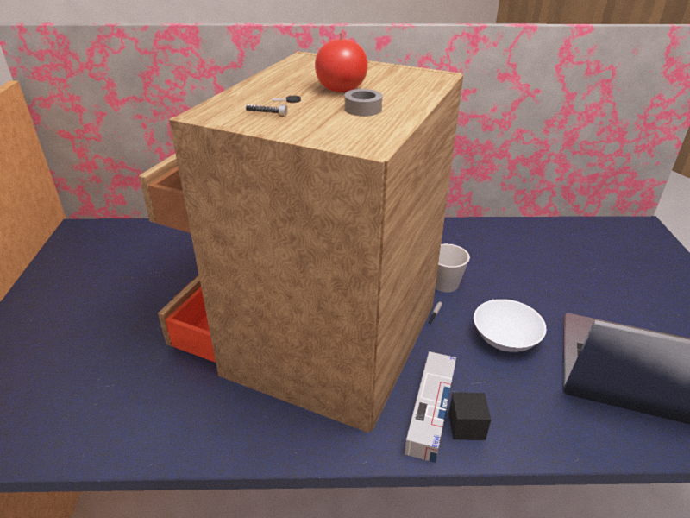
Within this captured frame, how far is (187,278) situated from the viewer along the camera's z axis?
1179 millimetres

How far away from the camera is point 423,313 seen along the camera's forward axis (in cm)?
103.3

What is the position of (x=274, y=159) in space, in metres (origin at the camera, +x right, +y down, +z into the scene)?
(-0.083, -0.118, 0.642)

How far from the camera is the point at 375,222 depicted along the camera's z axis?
2.069 feet

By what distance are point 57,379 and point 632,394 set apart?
0.967 metres

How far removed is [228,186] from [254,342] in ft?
0.907

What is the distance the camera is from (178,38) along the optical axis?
3.769ft

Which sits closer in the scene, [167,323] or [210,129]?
[210,129]

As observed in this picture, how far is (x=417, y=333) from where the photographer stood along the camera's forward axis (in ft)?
3.366

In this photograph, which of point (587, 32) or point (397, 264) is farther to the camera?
point (587, 32)

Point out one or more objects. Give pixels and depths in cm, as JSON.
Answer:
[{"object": "bowl", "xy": [509, 325], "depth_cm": 105.7}, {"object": "box", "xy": [430, 407], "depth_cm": 85.3}, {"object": "block", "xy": [469, 416], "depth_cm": 82.4}, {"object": "bolt", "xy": [280, 110], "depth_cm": 67.7}]

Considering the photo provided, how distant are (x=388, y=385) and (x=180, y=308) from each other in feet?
1.313

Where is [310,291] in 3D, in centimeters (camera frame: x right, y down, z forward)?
(-4.8, 4.4, 74.0)

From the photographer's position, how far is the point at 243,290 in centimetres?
79.8

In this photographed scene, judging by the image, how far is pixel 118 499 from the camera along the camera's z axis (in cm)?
144.5

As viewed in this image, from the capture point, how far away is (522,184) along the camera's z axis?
4.493 feet

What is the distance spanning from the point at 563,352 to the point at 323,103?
634 millimetres

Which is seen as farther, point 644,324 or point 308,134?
point 644,324
